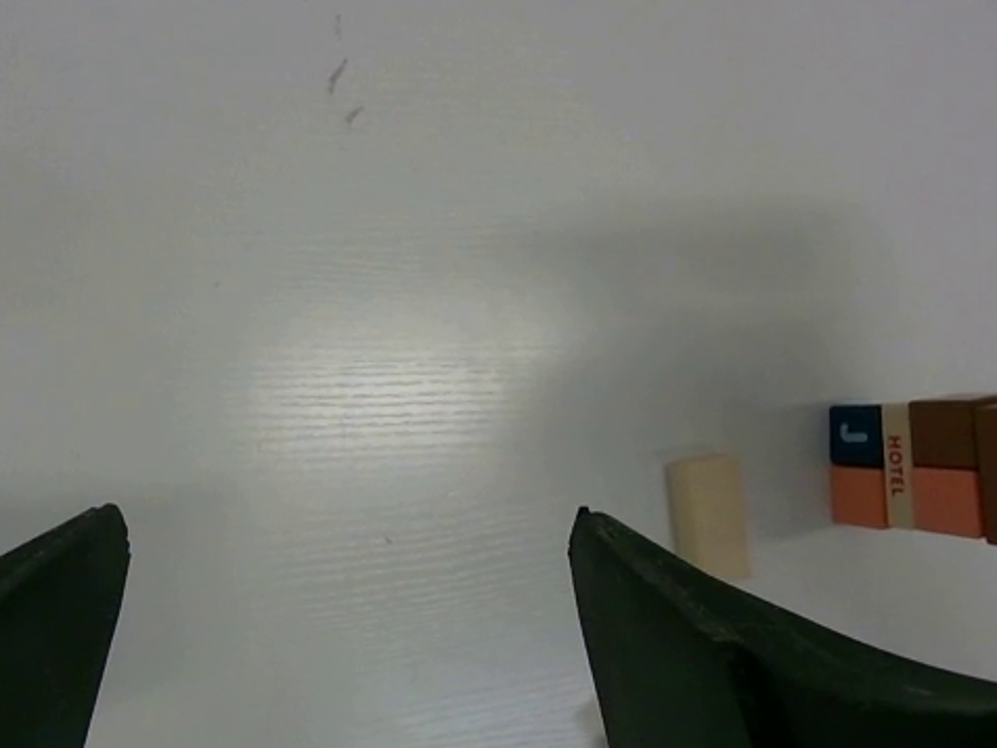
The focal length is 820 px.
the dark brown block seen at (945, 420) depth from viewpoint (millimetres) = 360
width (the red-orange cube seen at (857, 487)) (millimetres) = 25
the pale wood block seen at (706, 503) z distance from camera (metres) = 0.38
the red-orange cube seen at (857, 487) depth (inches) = 16
